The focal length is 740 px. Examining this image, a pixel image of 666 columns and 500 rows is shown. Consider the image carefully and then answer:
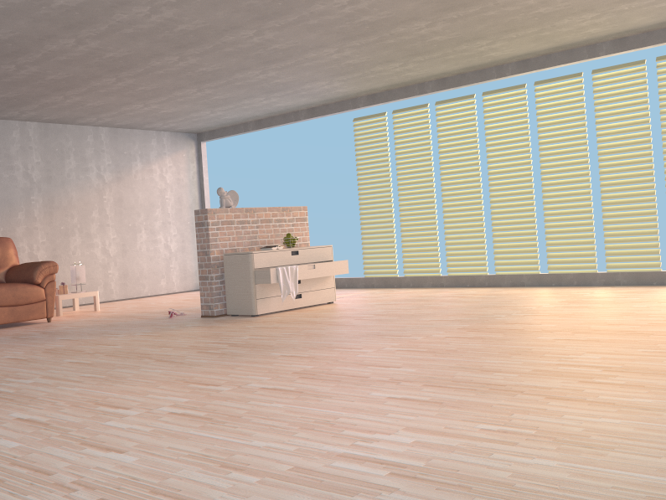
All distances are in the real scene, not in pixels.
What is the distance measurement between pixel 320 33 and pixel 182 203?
18.5 ft

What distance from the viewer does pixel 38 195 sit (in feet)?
31.9

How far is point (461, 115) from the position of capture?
28.2 feet

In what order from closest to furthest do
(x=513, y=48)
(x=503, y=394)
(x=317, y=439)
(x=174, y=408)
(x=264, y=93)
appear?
(x=317, y=439), (x=503, y=394), (x=174, y=408), (x=513, y=48), (x=264, y=93)

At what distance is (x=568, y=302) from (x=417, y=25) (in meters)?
2.70

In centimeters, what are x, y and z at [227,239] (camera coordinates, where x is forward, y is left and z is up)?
(735, 104, 10)

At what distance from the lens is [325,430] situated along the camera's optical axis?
275 cm

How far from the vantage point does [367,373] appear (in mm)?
3773

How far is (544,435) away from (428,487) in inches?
23.8

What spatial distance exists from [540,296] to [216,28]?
3784 millimetres

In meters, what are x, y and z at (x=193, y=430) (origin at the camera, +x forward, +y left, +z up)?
(2.88, 0.54, -0.69)

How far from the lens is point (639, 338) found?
4.23 metres

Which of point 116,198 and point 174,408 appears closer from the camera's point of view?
point 174,408

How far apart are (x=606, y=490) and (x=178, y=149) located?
10.2 metres

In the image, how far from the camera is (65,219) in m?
10.0

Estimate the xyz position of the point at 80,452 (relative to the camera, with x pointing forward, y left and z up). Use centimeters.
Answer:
(268, 90, -72)

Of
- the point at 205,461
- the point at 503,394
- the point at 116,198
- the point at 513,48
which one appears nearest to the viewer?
the point at 205,461

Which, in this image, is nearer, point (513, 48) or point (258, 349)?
point (258, 349)

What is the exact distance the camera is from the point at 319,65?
25.0ft

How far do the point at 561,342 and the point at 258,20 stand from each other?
3.44 meters

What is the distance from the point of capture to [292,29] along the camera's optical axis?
245 inches

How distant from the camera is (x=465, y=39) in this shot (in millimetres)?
6954

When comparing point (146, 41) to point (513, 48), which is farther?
point (513, 48)
